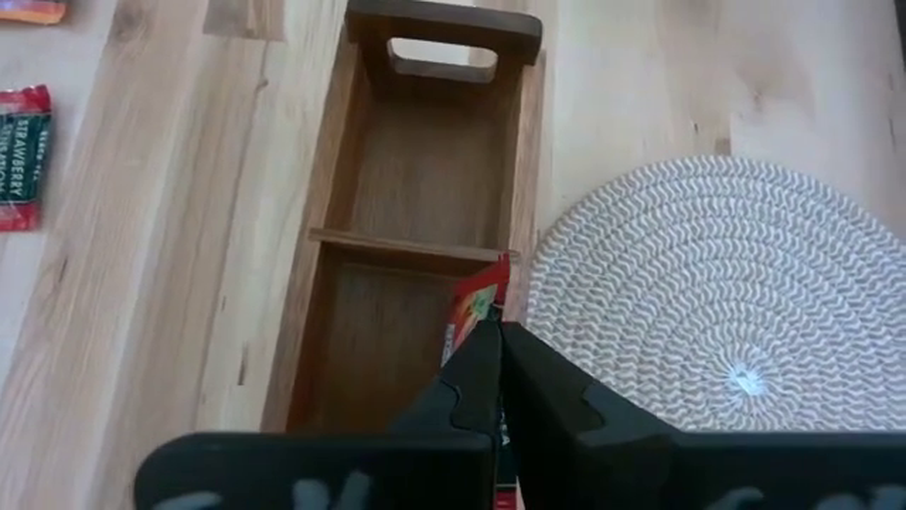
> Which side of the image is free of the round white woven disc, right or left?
Left.
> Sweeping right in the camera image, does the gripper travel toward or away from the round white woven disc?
Toward.
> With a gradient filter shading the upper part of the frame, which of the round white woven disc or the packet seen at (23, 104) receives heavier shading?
The packet.
